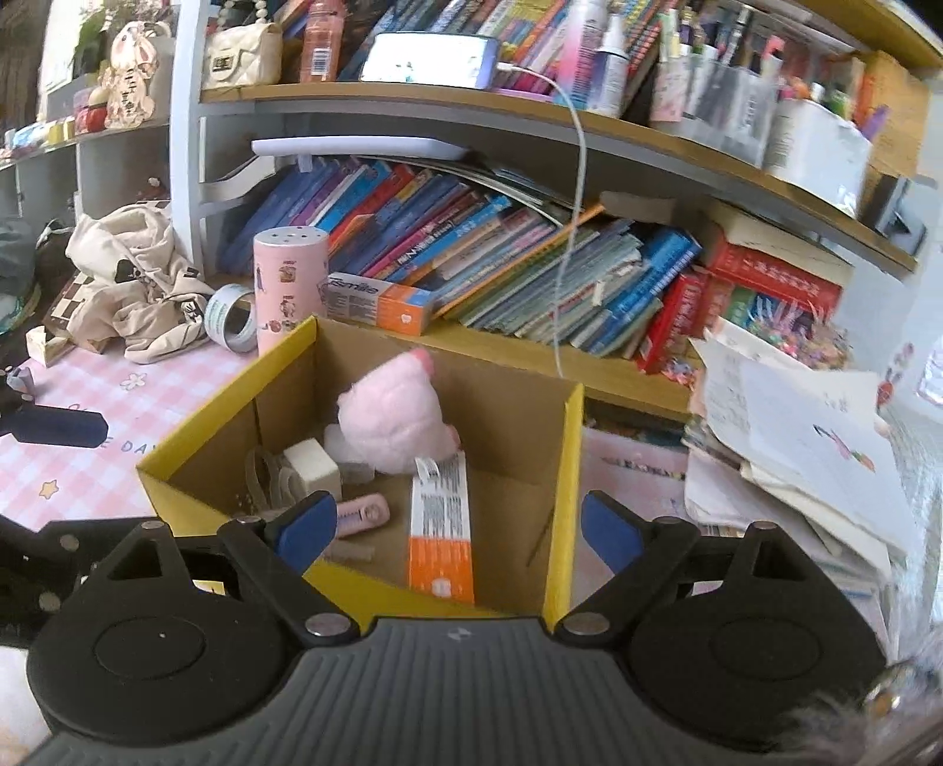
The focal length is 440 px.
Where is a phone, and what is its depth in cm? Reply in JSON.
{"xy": [401, 57], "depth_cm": 39.1}
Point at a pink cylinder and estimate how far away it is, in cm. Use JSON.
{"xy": [289, 254], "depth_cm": 40.7}
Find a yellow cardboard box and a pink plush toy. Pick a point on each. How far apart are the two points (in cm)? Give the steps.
Yellow cardboard box: at (518, 421), depth ≈ 37.6 cm
Pink plush toy: at (391, 413), depth ≈ 29.3 cm
Offset in the image plane ≈ 9.8 cm
Depth offset = 37.6 - 29.3 = 8.3 cm
Straight-line distance = √(offset in the image plane² + depth offset²) = √(9.8² + 8.3²) = 12.8 cm
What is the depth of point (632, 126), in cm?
33.9
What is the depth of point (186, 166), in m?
0.446
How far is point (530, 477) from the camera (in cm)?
40.5
